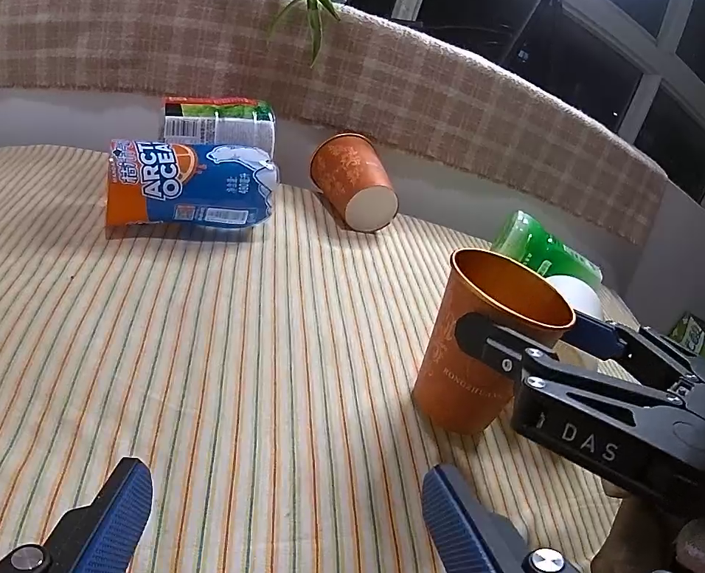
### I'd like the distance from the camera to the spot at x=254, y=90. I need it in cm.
42.5

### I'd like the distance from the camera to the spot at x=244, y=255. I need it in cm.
32.2

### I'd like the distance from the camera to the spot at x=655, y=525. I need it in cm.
13.8

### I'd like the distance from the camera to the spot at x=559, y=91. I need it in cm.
126.5

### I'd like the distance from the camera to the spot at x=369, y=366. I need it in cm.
27.3

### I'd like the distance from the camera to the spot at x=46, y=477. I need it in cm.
14.2

